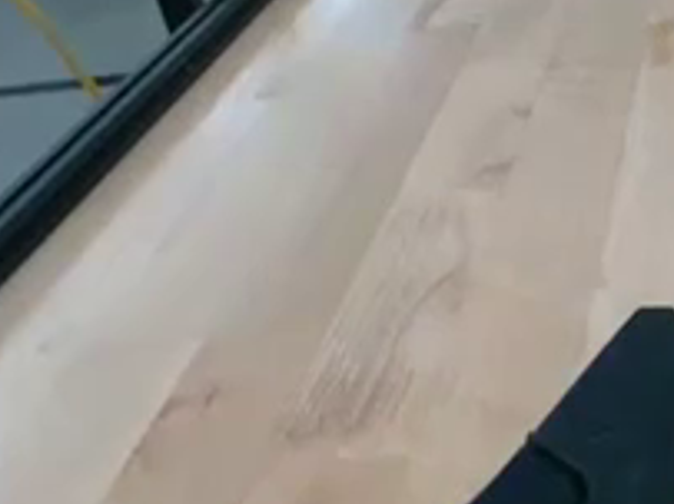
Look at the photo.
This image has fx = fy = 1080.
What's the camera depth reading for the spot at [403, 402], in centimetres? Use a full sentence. Along the camera's viewing axis, the spot at [403, 402] is 34.9 cm out.
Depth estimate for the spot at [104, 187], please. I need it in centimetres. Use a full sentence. The distance from the camera to the spot at [104, 187] is 54.1 cm.
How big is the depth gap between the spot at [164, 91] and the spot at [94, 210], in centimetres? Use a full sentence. Along the optical axis, the spot at [164, 91] is offset behind the spot at [94, 210] by 8.3 cm.
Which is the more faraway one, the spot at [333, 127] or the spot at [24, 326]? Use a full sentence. Ranking the spot at [333, 127] and the spot at [24, 326] by depth, the farther comes out as the spot at [333, 127].
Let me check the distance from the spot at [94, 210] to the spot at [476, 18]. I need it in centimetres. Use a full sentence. The straight-line distance between the spot at [94, 210] and the spot at [476, 18] is 22.3 cm.
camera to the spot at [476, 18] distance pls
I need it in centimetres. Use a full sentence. The distance from the camera to the spot at [476, 18] is 59.1 cm.
